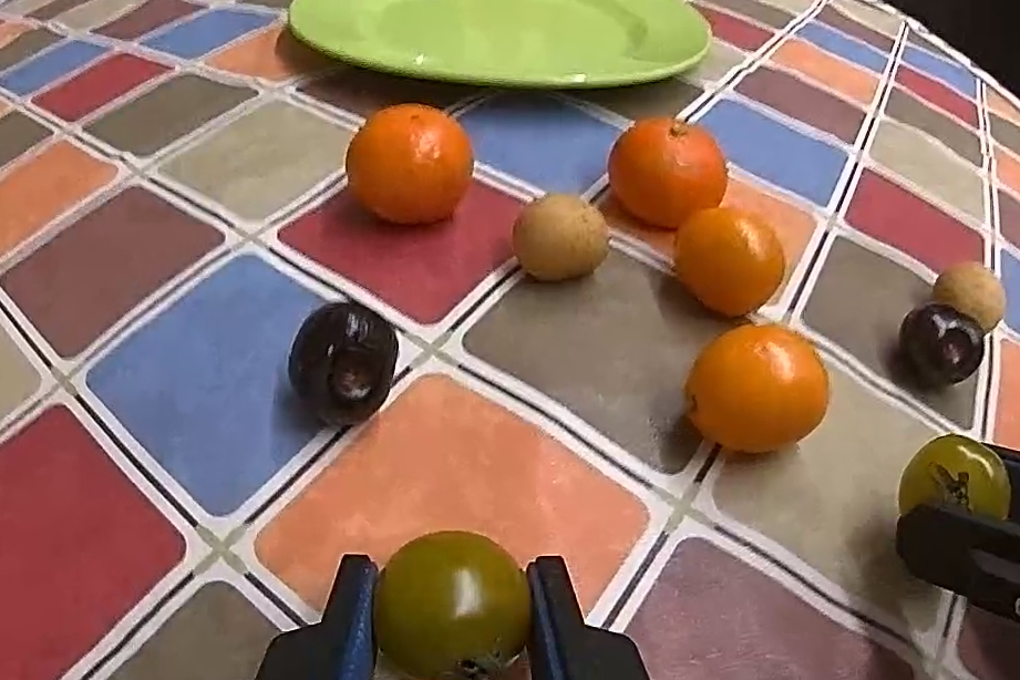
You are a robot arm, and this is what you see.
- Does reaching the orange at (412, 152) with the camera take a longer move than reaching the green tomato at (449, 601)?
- Yes
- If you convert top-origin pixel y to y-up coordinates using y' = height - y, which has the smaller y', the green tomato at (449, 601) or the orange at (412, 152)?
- The green tomato
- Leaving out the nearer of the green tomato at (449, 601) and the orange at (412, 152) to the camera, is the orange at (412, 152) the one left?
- Yes
